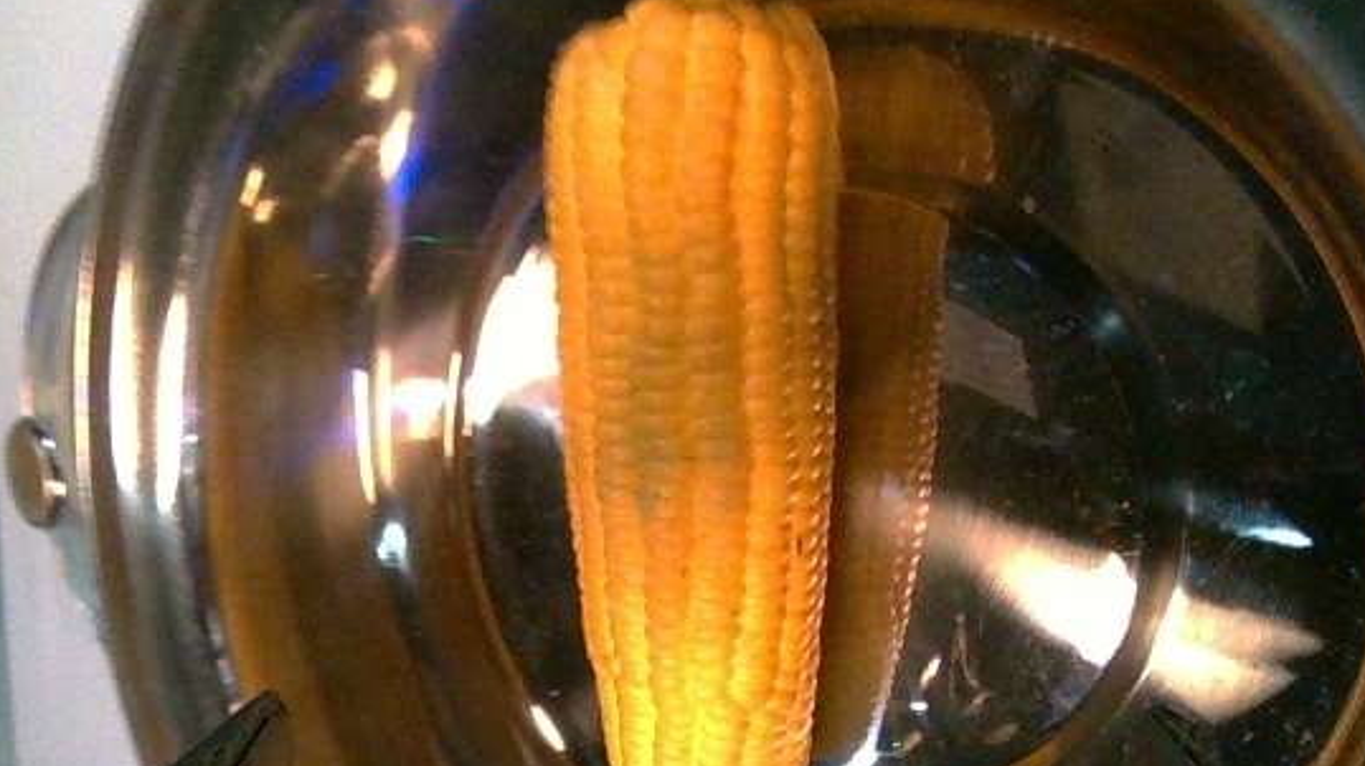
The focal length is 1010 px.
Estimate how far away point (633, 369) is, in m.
0.152
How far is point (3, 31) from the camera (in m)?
0.467
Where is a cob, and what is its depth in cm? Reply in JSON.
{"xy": [693, 110], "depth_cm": 13.7}
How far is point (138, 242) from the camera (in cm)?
19.3
